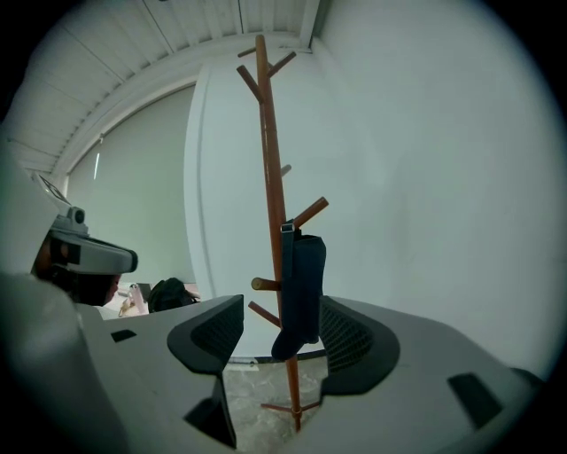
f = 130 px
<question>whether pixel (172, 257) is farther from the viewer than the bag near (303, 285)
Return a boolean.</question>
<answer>True</answer>
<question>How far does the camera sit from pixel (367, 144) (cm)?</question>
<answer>58.2 cm, roughly.</answer>
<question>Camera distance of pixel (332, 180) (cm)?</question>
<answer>The depth is 69.8 cm.</answer>
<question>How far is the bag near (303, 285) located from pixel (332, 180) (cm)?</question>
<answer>Looks like 69.1 cm.</answer>
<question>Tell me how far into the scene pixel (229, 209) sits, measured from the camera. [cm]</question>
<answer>Roughly 70.4 cm.</answer>
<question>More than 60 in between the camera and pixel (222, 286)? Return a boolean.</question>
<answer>False</answer>
